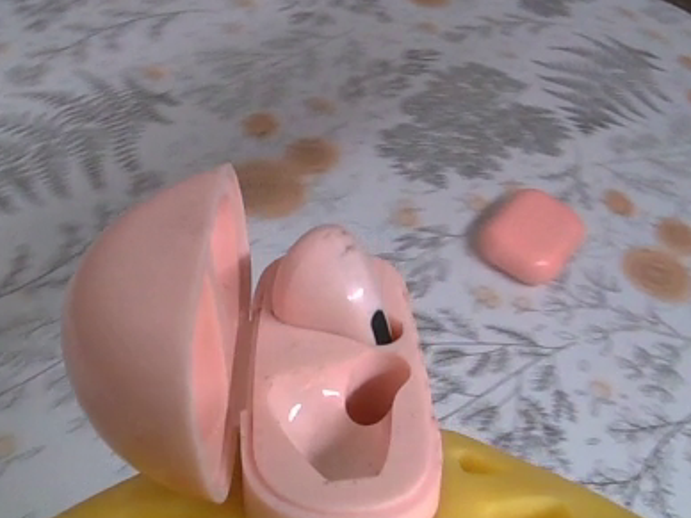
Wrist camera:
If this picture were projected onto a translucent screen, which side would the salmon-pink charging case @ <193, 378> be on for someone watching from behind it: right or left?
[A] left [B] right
[B] right
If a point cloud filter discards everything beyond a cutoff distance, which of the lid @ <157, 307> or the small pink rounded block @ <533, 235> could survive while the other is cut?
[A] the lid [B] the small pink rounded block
[A] the lid
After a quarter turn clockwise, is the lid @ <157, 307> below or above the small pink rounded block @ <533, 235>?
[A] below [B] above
[B] above
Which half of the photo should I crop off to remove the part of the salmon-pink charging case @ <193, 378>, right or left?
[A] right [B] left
[B] left
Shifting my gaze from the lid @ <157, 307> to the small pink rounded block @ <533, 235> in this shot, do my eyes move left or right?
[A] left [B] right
[B] right
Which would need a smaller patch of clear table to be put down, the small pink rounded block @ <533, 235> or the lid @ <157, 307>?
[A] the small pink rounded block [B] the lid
[B] the lid
